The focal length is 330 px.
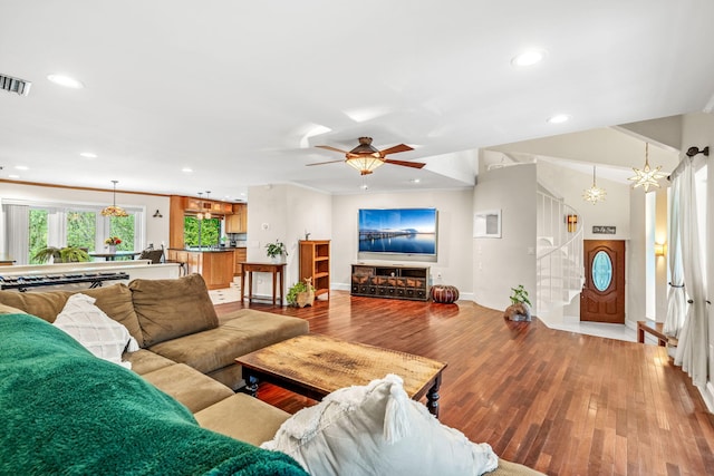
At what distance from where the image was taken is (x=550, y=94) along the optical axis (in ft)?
7.88

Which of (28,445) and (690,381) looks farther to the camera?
(690,381)

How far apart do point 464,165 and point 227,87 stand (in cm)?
514

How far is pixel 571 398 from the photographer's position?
2.76 metres

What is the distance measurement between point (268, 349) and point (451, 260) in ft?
18.2

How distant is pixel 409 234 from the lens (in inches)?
297

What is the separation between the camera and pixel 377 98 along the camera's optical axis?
2.51 metres

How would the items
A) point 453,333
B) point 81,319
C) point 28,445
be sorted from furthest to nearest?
1. point 453,333
2. point 81,319
3. point 28,445

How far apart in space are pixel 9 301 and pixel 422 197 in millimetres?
6727

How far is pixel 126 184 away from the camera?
7043 millimetres

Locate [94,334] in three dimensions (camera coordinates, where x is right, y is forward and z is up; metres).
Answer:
(-1.74, 2.19, -0.64)

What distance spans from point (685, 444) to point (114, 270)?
217 inches

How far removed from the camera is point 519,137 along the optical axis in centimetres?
344

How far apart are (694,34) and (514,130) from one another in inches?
59.9

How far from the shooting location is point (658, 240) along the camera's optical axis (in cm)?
650

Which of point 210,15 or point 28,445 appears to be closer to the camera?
point 28,445

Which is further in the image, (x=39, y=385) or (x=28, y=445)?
(x=39, y=385)

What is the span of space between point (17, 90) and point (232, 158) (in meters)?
2.36

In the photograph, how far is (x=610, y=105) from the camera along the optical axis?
8.46 ft

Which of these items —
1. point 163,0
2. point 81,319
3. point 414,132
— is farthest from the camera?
point 414,132

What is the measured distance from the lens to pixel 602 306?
8.17 meters

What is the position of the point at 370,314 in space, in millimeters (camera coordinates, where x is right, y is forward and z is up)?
(239, 5660, -1318)

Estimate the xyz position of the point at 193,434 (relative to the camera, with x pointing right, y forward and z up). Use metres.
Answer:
(-0.24, 0.48, -0.28)
